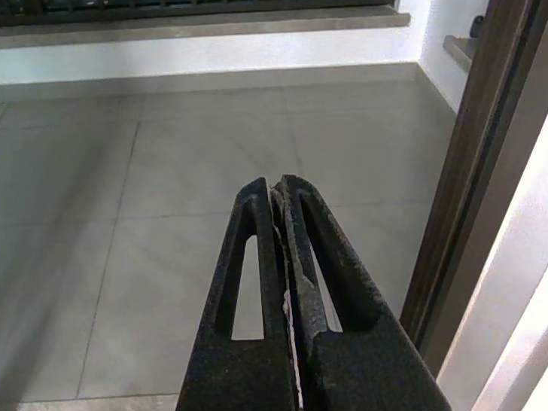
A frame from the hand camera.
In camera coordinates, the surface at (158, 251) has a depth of 4.5 feet.
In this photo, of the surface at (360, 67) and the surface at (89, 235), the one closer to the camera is the surface at (89, 235).
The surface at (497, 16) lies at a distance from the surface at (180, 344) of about 3.2 feet.
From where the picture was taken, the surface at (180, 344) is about 3.8 feet away.
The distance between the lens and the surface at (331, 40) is 6.8 feet.
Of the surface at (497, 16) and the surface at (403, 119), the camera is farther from the surface at (403, 119).
